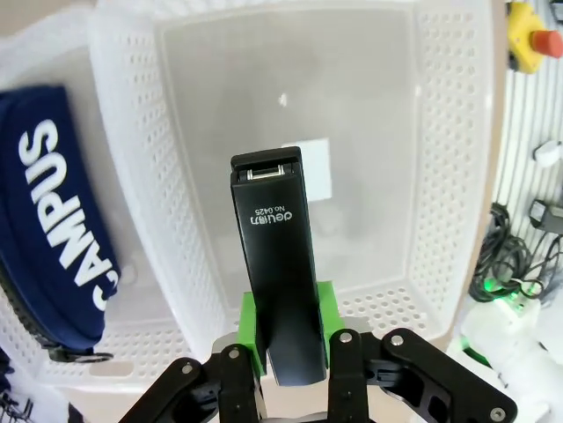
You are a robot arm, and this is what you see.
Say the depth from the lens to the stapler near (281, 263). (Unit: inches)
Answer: 4.9 inches
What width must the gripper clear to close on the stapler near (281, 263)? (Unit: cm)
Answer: 2.7 centimeters
